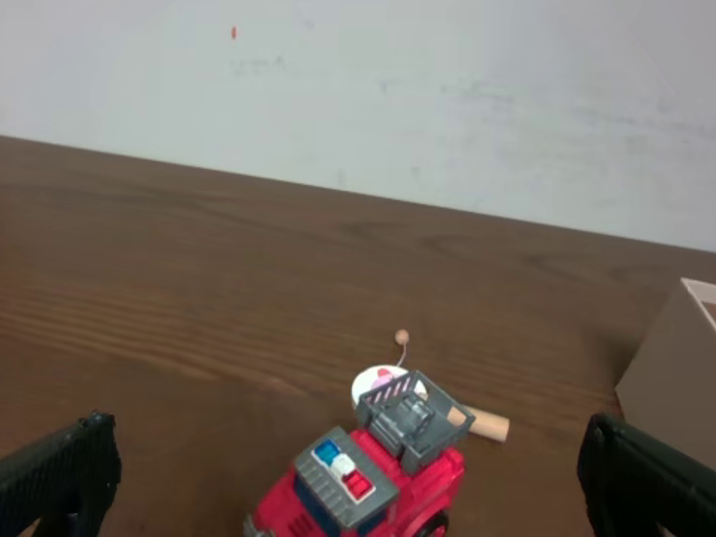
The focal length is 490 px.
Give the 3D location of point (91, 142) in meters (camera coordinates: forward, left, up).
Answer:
(0.621, 0.350, 0.166)

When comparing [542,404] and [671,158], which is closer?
[542,404]

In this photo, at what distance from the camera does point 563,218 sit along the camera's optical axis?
24.22 inches

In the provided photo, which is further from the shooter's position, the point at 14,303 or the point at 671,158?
the point at 671,158

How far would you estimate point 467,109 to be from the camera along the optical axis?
55.6cm

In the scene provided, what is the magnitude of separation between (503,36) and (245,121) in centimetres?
30.7

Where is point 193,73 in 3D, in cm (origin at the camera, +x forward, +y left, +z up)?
(56.4, 19.5, 23.0)

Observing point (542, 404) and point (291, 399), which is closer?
point (291, 399)

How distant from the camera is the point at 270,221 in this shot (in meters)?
0.526

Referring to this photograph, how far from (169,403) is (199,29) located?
432 mm

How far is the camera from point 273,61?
1.800 ft

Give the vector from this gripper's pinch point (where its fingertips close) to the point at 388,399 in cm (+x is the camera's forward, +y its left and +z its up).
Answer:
(13.2, -1.8, -2.7)

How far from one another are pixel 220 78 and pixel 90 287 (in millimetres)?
303

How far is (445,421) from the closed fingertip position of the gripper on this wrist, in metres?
0.132

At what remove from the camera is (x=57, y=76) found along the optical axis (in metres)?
0.580

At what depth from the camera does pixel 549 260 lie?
0.541 meters

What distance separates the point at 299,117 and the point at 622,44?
0.357 metres

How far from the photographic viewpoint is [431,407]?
218mm

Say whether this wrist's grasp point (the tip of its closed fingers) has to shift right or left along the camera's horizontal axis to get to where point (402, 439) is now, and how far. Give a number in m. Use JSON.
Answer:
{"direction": "right", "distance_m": 0.022}

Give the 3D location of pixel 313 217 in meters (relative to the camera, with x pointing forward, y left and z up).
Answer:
(0.551, 0.051, 0.059)

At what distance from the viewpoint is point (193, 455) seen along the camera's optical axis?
0.892 ft

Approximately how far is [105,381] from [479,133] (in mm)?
464

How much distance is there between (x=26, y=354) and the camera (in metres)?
0.317

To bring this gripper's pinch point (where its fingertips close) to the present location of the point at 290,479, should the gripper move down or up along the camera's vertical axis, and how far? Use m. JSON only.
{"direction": "down", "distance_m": 0.058}

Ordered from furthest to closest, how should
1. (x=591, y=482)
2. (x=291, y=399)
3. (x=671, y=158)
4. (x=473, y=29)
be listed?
(x=671, y=158) → (x=473, y=29) → (x=291, y=399) → (x=591, y=482)

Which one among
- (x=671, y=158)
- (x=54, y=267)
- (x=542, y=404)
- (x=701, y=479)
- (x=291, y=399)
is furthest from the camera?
(x=671, y=158)

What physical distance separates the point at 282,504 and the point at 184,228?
348 mm
